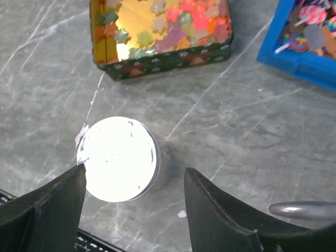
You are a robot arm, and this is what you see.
In the direction the gripper is pointing, how far off is the metal scoop handle located at 324,209?
3.7 centimeters

what sideways move puts the gripper in line with the metal scoop handle located at 324,209?
right: 18.4 centimeters

